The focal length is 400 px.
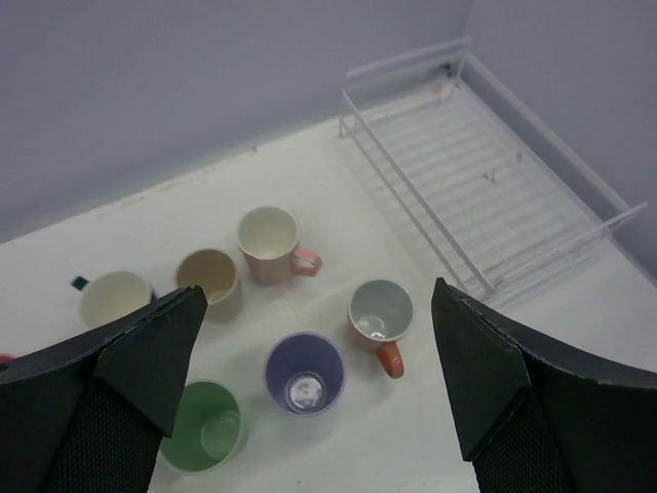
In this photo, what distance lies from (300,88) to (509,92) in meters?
0.407

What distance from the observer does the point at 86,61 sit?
0.502 m

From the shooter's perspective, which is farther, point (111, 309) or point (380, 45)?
point (380, 45)

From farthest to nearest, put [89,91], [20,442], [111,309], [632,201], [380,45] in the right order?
[380,45]
[632,201]
[89,91]
[111,309]
[20,442]

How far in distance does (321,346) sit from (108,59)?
0.456 m

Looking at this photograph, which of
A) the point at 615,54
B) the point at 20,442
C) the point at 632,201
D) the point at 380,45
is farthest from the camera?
the point at 380,45

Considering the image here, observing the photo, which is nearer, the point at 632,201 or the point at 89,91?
the point at 89,91

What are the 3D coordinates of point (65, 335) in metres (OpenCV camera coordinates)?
(-0.374, 0.119, 0.549)

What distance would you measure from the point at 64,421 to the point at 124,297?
449 mm

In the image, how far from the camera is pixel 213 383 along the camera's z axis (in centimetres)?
41.1

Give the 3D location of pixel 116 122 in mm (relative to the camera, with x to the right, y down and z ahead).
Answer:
(-325, -189, 591)

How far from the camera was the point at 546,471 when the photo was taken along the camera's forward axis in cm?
7.9

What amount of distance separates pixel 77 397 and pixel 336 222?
58.4cm

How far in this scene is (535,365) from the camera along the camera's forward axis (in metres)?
0.083

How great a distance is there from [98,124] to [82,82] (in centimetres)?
7.1

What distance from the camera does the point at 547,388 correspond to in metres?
0.078

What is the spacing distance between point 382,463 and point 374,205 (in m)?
0.386

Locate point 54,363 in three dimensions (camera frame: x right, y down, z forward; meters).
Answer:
(-0.057, 0.023, 0.080)

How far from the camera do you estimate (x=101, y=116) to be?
0.570 m

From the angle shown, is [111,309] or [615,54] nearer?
[111,309]

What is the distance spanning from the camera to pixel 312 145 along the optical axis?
734 mm

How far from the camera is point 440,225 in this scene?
21.37 inches

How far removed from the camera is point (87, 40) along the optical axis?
48.4 centimetres
